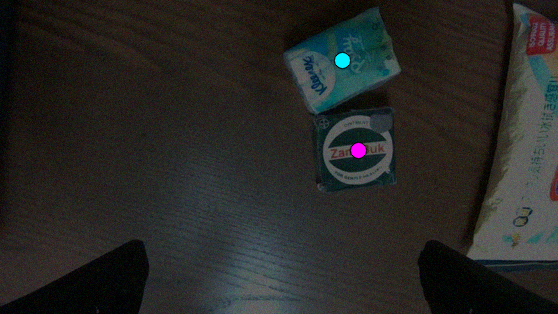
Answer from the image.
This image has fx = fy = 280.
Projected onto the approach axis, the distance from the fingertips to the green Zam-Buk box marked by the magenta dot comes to 133 mm.
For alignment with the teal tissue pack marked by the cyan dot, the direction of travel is right.
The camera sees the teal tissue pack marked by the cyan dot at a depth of 202 mm.
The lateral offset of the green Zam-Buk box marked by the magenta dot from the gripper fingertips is 61 mm to the right.
